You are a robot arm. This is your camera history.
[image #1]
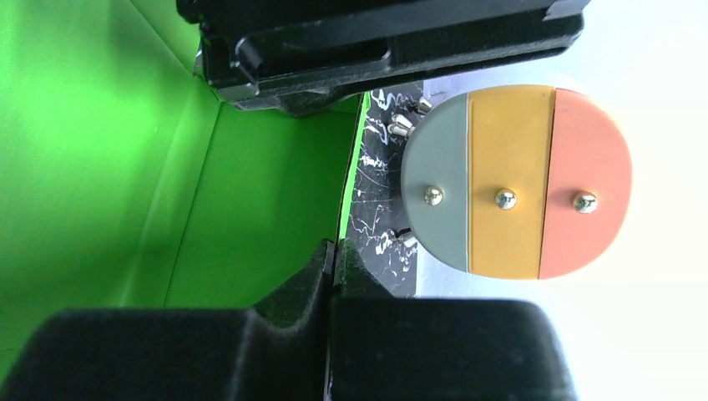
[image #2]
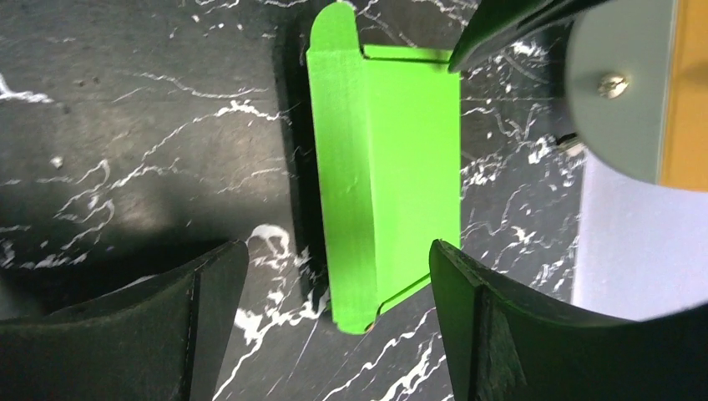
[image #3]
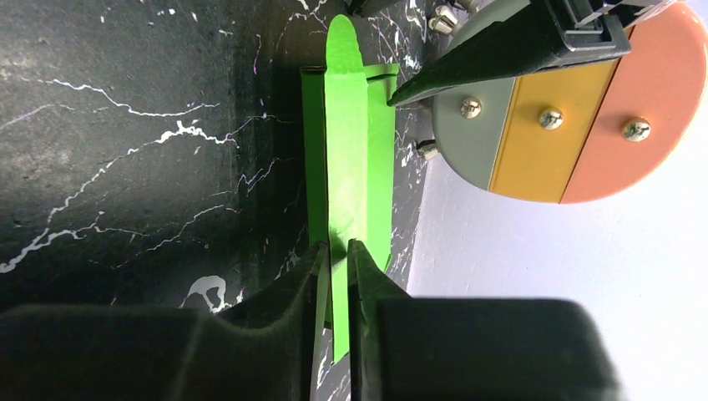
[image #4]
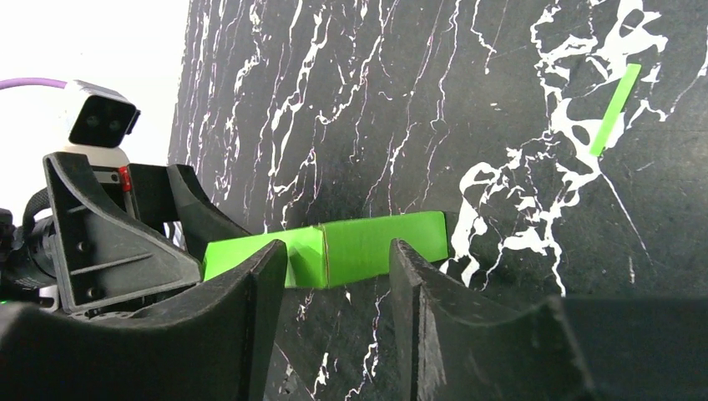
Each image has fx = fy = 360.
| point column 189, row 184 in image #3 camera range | 11cm. |
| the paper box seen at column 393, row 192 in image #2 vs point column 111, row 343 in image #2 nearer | Point column 111, row 343 in image #2. |
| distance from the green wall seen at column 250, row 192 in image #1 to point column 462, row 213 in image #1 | 31cm. |
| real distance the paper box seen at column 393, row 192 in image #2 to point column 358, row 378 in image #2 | 12cm. |
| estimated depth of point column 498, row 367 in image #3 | 3cm. |
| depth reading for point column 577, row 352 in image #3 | 3cm. |
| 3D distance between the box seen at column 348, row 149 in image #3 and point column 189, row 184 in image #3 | 6cm. |
